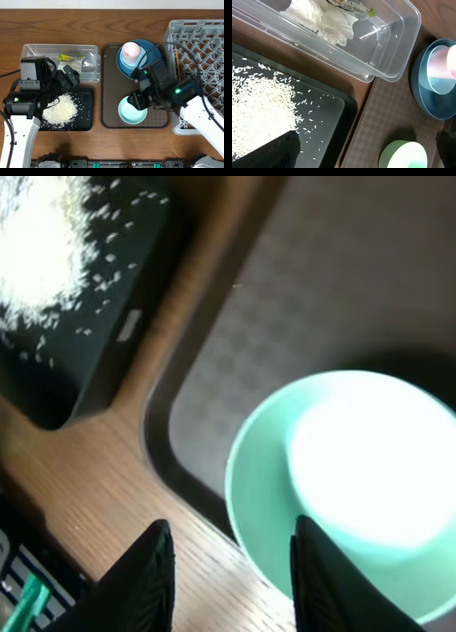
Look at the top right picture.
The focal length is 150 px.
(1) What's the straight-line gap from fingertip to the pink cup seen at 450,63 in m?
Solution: 0.299
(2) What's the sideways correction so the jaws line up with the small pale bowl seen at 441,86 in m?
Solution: right by 0.181
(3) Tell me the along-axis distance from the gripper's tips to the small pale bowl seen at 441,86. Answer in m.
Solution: 0.259
